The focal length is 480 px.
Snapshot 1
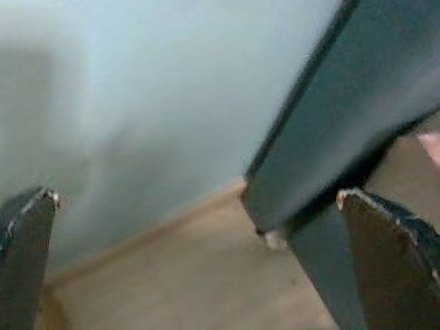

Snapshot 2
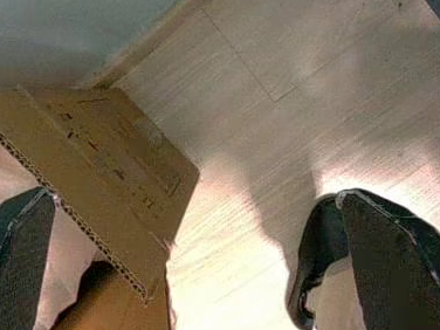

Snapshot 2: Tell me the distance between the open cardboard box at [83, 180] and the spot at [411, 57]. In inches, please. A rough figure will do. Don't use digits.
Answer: nineteen inches
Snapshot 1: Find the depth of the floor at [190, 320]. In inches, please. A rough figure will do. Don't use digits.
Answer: thirty-two inches
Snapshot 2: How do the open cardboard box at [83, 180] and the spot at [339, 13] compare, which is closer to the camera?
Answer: the open cardboard box at [83, 180]
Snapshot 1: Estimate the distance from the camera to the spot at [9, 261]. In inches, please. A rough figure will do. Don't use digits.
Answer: three inches
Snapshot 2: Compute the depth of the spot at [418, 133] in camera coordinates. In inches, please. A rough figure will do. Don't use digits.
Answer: twenty-five inches
